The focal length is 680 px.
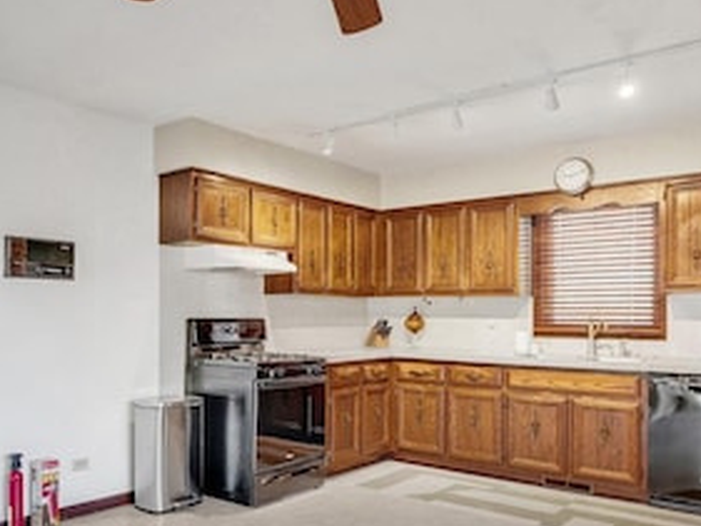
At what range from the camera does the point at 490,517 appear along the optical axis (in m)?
4.55

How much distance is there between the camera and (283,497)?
4750 millimetres

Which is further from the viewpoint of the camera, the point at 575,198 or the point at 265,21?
the point at 575,198

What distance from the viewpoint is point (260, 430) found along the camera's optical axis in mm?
4581

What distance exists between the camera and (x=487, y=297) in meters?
6.46

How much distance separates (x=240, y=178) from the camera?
16.9 ft

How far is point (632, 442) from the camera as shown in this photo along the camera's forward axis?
513 centimetres

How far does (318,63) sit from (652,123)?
280 cm

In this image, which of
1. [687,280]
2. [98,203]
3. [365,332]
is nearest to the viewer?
[98,203]

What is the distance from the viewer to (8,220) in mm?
3854

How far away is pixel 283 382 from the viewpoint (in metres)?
4.80

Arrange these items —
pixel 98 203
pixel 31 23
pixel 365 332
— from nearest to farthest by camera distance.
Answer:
pixel 31 23 → pixel 98 203 → pixel 365 332

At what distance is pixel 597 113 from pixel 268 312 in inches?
113

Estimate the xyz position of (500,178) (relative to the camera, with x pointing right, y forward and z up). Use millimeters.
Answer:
(1217, 6290, 701)

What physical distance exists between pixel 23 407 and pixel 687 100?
15.3ft

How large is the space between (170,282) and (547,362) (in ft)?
9.64

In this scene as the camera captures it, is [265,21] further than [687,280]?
No

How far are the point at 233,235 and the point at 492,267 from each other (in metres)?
2.40

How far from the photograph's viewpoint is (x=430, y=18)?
11.2 ft

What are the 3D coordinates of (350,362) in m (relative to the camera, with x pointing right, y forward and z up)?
(-0.05, 5.65, -0.84)

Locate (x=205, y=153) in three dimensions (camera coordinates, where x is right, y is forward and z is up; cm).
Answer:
(-108, 485, 78)

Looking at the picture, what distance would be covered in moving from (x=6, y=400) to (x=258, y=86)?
2.44m

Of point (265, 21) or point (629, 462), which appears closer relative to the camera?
point (265, 21)
